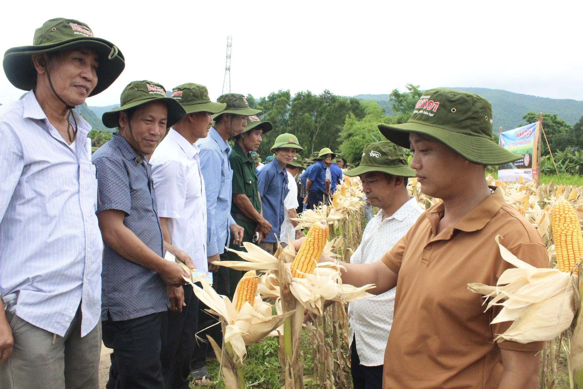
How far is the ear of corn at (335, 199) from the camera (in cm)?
544.9
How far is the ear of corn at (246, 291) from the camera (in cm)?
156.9
